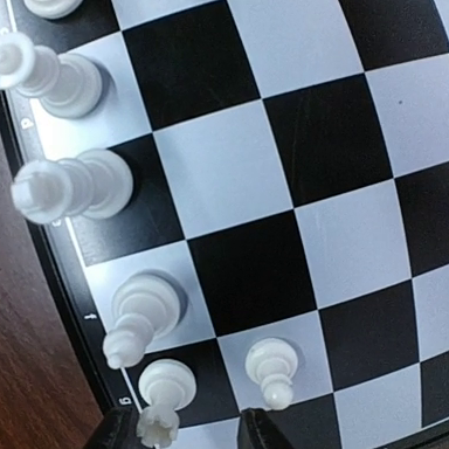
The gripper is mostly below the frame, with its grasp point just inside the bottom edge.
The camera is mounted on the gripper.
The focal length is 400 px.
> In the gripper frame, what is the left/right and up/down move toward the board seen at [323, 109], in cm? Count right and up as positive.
[+3.8, +7.3]
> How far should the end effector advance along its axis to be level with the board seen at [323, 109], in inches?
1.7
